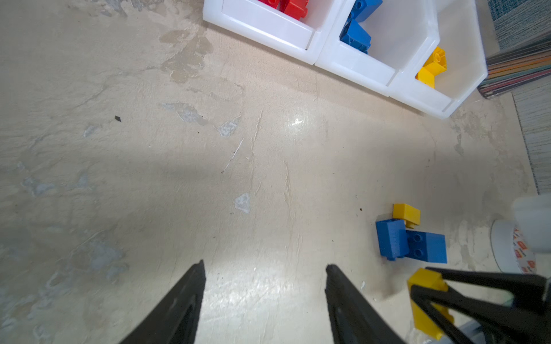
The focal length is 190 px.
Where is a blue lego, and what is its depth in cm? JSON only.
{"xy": [393, 247], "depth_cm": 22.9}
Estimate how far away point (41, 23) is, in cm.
15.0
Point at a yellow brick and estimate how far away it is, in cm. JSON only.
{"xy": [404, 211], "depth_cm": 24.8}
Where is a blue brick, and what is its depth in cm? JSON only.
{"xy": [354, 36], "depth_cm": 26.1}
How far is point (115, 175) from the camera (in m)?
0.152
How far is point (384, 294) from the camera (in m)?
0.232
